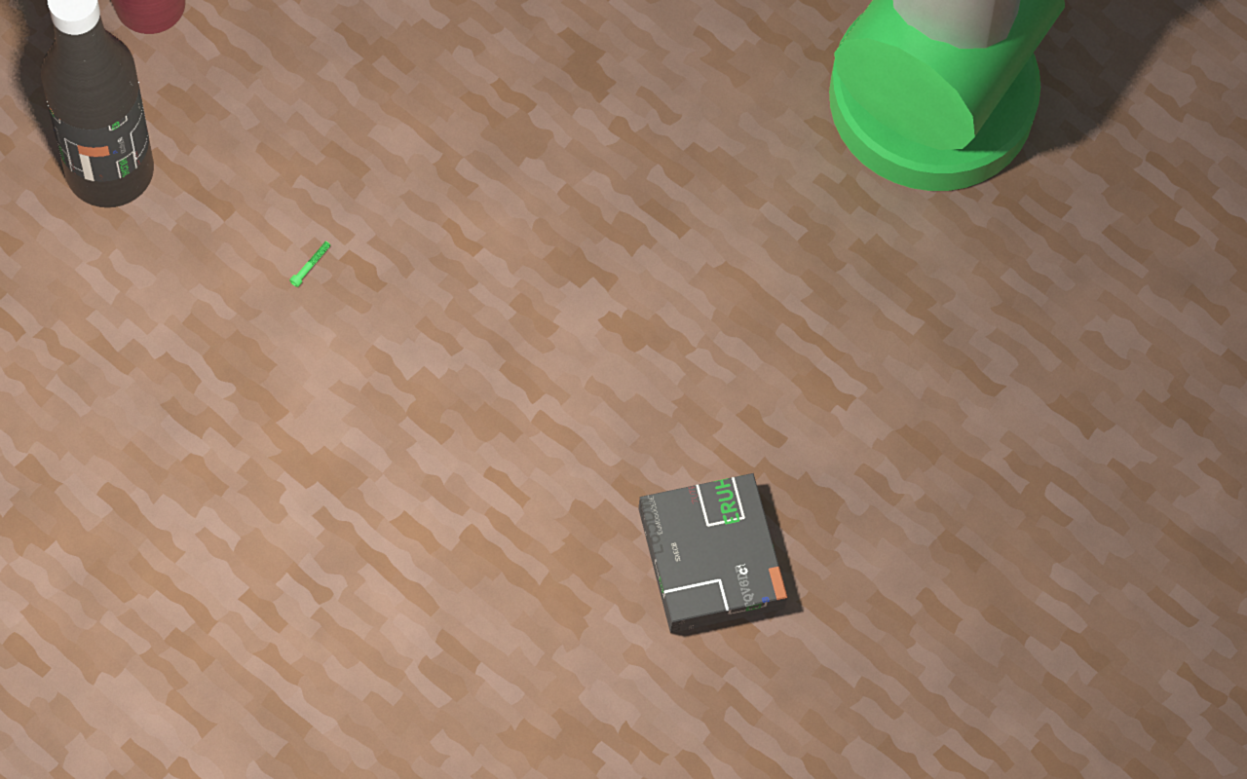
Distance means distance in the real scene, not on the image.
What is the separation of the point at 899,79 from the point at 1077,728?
17.12 inches

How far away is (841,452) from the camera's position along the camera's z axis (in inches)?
89.17

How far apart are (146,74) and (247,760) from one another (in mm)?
493

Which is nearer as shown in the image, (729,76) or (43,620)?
(43,620)

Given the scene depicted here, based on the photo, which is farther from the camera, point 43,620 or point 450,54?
point 450,54

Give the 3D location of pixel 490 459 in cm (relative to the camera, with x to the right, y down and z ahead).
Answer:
(-8.7, 4.6, 225.3)

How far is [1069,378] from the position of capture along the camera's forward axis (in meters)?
2.292

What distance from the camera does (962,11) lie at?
2173 mm

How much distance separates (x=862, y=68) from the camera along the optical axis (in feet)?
7.412

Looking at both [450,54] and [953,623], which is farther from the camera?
[450,54]

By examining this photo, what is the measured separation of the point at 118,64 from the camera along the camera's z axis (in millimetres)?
2176

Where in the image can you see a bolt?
[309,265]

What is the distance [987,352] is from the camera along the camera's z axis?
2.297 m

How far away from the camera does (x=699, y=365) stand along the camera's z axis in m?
2.285

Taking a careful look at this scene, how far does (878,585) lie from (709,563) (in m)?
0.113

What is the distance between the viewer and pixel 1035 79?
2.339 metres

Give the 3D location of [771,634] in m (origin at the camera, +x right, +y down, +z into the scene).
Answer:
(0.095, 0.157, 2.214)

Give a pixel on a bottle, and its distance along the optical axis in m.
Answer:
(95, 107), 2.183 m

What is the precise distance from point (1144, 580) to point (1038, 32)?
1.200 ft
